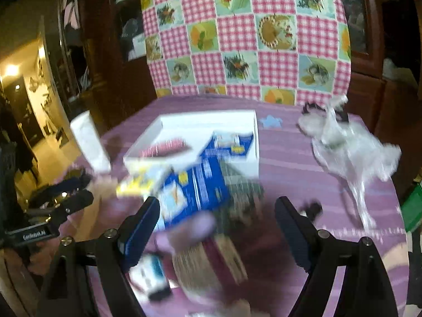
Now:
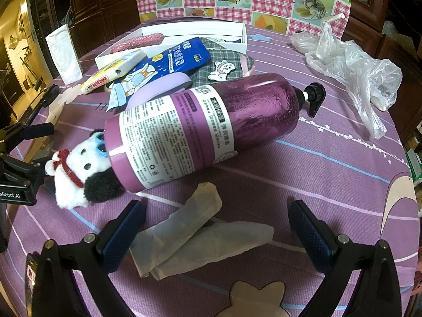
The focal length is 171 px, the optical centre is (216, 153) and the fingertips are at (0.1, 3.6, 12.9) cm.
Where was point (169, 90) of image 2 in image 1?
[202, 239]
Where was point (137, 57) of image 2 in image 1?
[165, 173]
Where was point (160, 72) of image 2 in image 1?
[189, 203]
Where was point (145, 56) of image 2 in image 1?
[171, 168]
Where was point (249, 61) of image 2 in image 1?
[260, 190]
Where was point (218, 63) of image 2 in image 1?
[235, 196]
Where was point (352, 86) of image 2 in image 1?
[352, 179]
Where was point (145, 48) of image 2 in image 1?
[170, 160]
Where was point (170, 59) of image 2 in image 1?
[195, 185]
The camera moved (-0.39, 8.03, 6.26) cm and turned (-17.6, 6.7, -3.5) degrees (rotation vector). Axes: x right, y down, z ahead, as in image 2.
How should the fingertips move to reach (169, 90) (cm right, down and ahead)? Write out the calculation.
In image 1: (202, 239)
Lens distortion: too large to triangulate
Depth by eye: about 11.9 cm
Right of the camera: about -3.5 cm
Down from the camera: about -4.7 cm
Offset = (right, down, depth) - fingertips = (-3.5, -4.7, 11.9) - (0.1, 3.6, 12.9) = (-3.6, -8.3, -1.0) cm
Is that point where the fingertips would close? no
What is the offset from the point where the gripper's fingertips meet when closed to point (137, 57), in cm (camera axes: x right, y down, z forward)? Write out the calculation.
In image 1: (165, 173)
Lens distortion: too large to triangulate
Depth by eye: about 19.4 cm
Right of the camera: about -11.1 cm
Down from the camera: about -13.4 cm
Offset = (right, down, depth) - fingertips = (-11.1, -13.4, 19.4) - (0.1, 3.6, 12.9) = (-11.2, -17.0, 6.5) cm
Is that point where the fingertips would close? no
